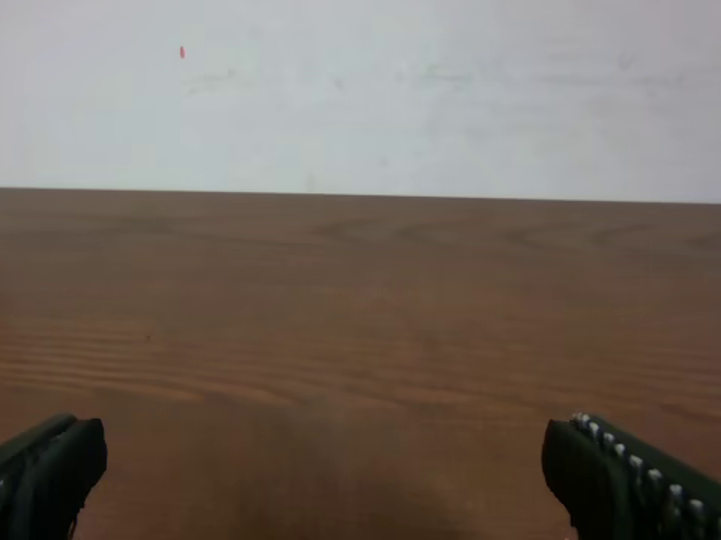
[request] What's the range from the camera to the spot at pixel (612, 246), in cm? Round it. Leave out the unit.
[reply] 52
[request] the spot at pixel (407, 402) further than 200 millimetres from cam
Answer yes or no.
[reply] yes
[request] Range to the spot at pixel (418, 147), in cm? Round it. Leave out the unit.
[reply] 59
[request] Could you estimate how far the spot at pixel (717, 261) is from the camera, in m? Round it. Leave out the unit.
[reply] 0.50
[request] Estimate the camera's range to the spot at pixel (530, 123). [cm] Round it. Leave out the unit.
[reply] 57
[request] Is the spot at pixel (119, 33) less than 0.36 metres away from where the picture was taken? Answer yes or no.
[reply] no
